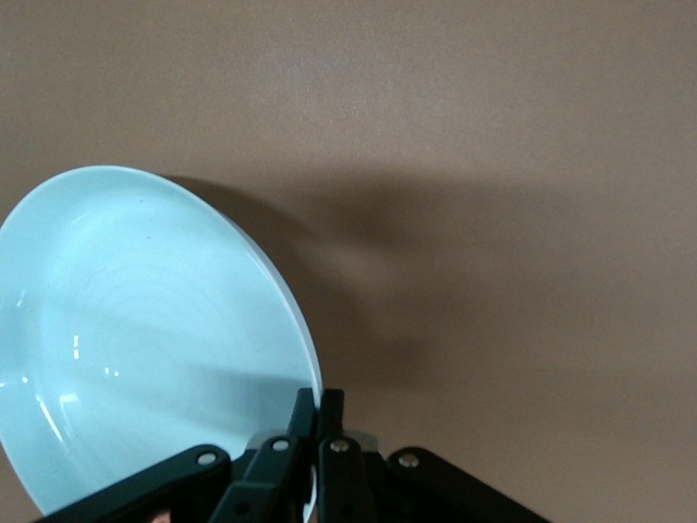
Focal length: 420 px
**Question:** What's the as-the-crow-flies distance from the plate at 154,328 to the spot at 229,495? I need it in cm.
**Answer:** 9.9 centimetres

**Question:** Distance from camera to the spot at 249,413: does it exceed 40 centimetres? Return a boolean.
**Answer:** False

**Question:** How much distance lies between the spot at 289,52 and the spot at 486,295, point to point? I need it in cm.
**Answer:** 14.3 centimetres

